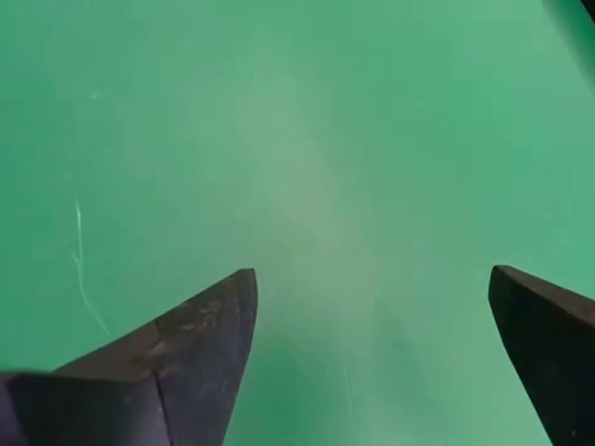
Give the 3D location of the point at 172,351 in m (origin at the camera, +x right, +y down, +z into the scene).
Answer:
(-0.020, 0.020, 0.066)

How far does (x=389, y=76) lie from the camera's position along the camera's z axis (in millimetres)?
215

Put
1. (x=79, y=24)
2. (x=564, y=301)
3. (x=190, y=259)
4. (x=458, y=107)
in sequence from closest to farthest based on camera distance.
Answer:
(x=564, y=301), (x=190, y=259), (x=458, y=107), (x=79, y=24)

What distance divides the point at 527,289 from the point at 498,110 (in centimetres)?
15.4

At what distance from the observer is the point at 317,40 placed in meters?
0.223

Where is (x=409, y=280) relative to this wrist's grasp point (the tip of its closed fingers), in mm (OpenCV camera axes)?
(31, 9, 73)

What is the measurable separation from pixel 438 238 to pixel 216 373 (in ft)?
0.445

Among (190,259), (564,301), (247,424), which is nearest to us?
(564,301)

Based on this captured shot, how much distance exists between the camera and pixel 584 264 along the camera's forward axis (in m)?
0.180

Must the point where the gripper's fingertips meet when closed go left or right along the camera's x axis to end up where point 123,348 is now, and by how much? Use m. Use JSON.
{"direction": "left", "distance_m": 0.048}

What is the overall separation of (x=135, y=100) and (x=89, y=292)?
9.8 centimetres

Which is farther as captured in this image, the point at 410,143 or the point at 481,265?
the point at 410,143

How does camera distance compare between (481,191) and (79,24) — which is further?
(79,24)

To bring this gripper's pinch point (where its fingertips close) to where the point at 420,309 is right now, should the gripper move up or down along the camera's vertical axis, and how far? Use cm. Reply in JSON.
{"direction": "down", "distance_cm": 2.1}

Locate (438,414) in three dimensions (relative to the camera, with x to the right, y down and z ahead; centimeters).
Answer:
(5.9, 8.0, 16.4)

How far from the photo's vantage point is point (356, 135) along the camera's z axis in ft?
0.670

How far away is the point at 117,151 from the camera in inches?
8.08

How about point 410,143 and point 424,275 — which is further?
point 410,143

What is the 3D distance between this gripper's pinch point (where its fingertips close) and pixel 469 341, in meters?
0.091

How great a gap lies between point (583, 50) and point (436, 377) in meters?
0.203

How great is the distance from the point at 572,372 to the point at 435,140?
15.0 cm

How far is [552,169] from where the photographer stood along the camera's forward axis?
7.69 inches

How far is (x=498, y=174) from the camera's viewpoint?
195 millimetres

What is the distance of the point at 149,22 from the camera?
9.02 inches

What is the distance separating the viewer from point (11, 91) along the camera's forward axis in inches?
8.56

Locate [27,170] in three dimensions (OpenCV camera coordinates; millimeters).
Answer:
(-129, -25, 203)

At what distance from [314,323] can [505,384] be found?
0.086m
